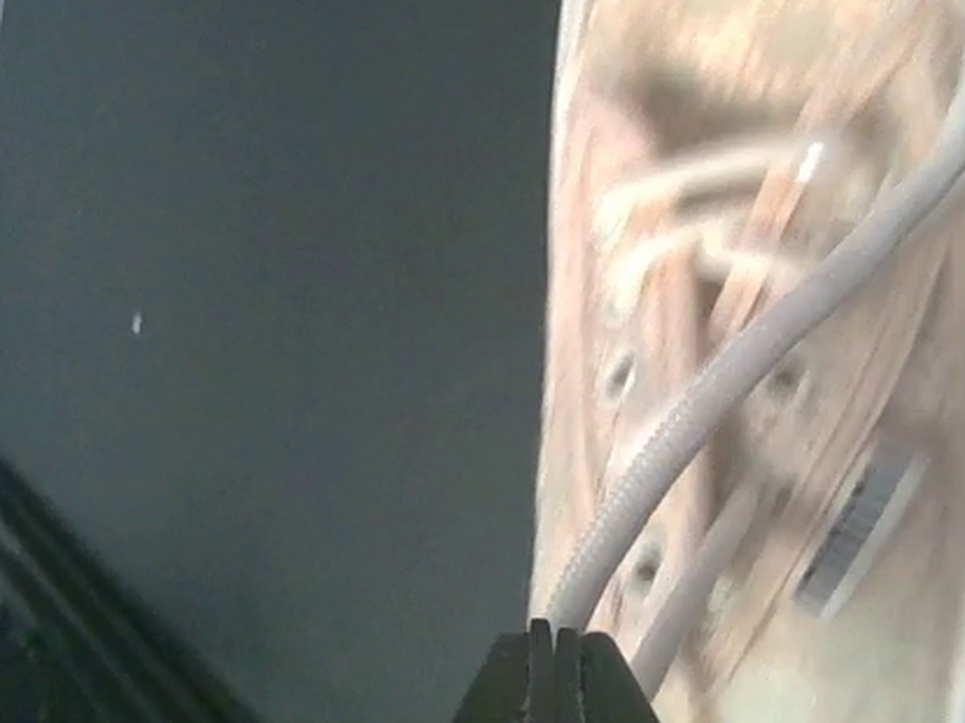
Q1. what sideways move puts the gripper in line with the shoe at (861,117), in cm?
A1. 4.4 right

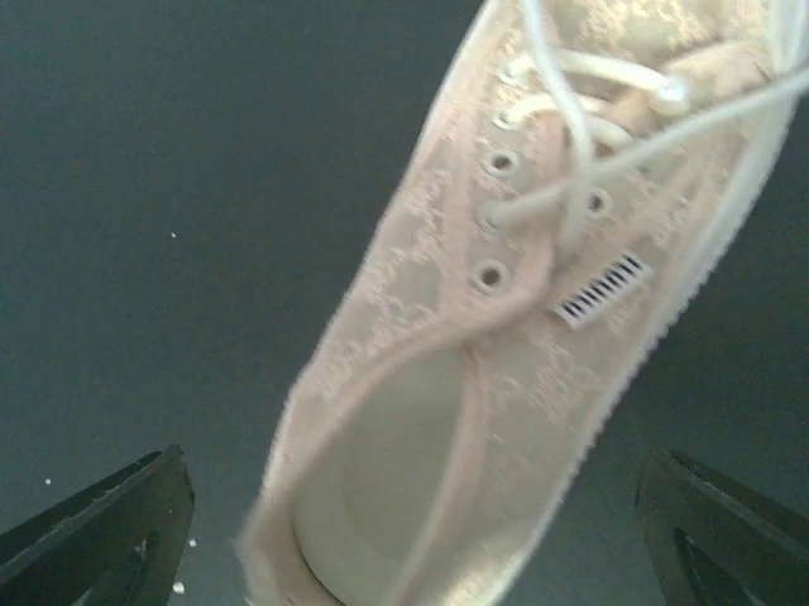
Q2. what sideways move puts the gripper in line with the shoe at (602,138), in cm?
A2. 4.7 right

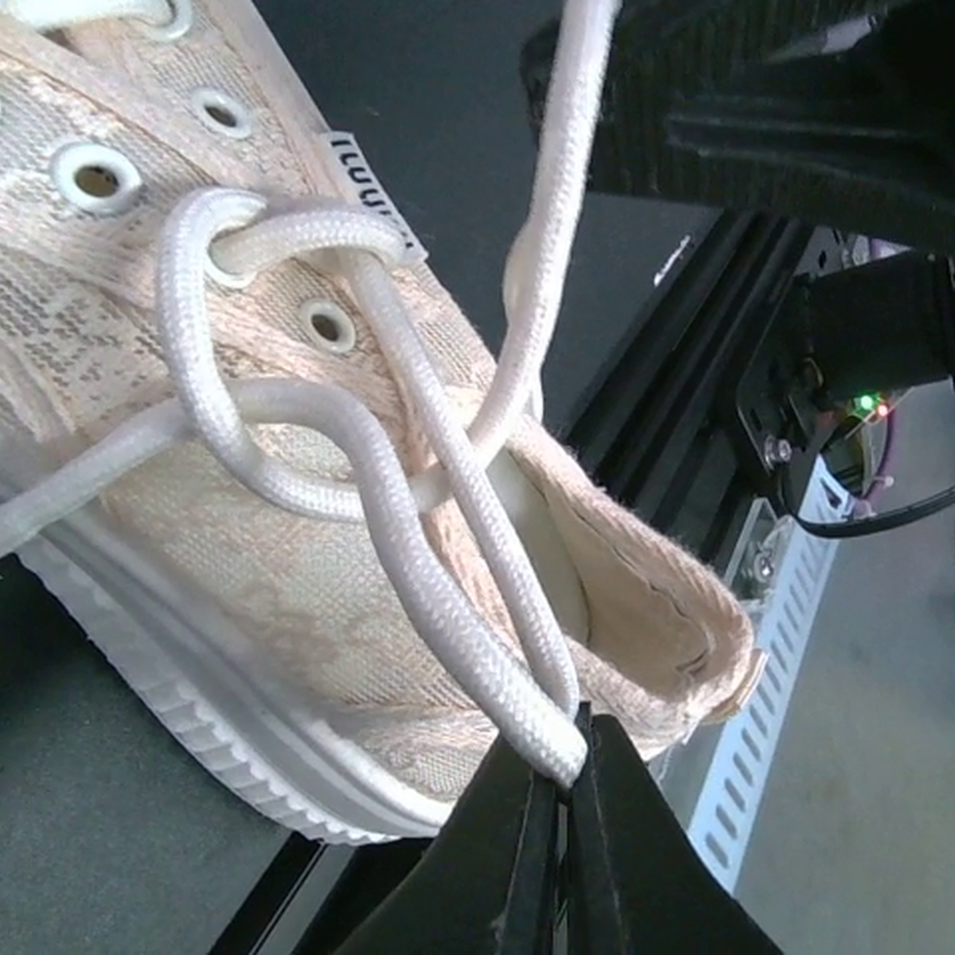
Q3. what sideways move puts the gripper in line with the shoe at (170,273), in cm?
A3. 4.3 left

